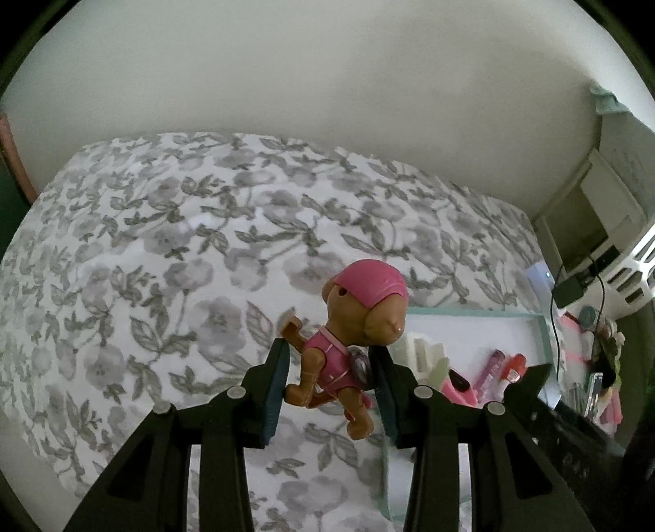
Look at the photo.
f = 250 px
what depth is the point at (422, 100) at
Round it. About 0.35 metres.
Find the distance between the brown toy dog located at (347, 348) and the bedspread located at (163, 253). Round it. Somewhere around 0.28 metres.
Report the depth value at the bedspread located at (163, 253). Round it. 0.27 metres from the camera.
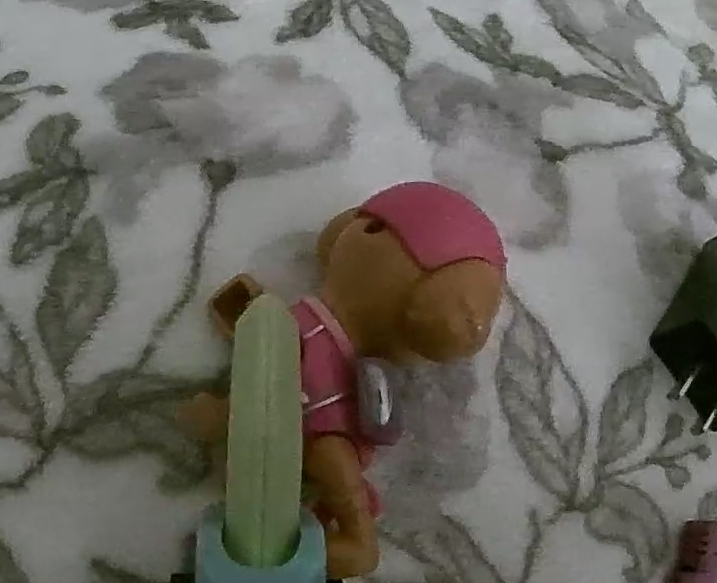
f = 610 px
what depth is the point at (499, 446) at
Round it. About 0.14 metres.
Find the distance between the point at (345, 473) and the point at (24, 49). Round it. Somewhere around 0.14 metres.
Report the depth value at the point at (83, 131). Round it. 0.14 metres from the camera.
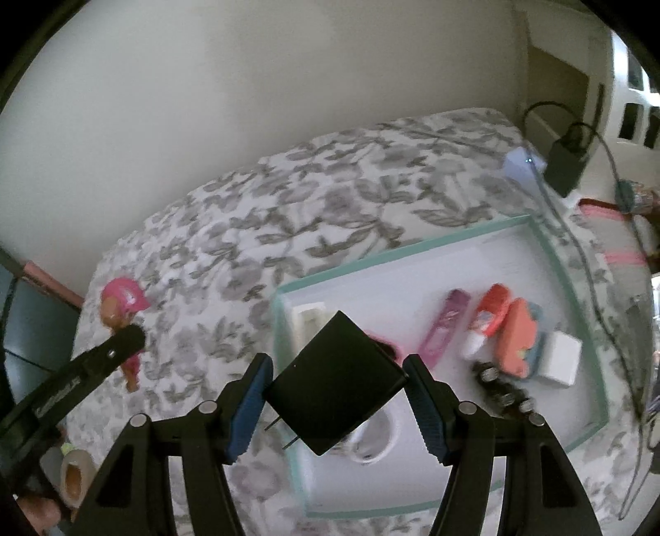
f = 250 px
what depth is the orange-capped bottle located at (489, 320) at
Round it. About 0.18 metres.
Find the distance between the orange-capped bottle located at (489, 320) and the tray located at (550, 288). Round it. Somewhere around 0.09 metres.
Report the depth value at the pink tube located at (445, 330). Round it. 0.20 metres from the camera.
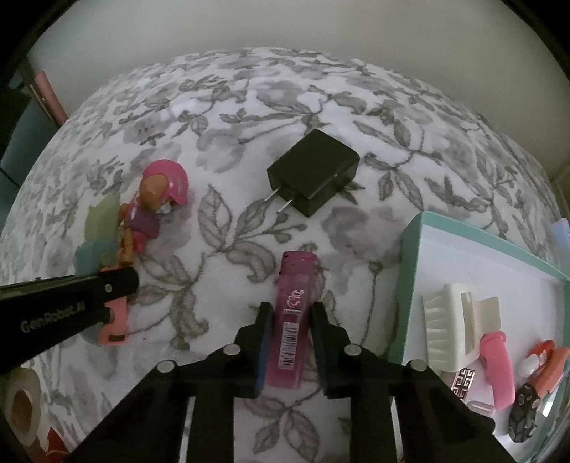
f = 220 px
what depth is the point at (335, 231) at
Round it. About 0.14 metres.
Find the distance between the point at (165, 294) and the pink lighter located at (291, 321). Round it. Somewhere around 0.08 metres.
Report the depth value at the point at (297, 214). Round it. 0.14 metres from the camera.
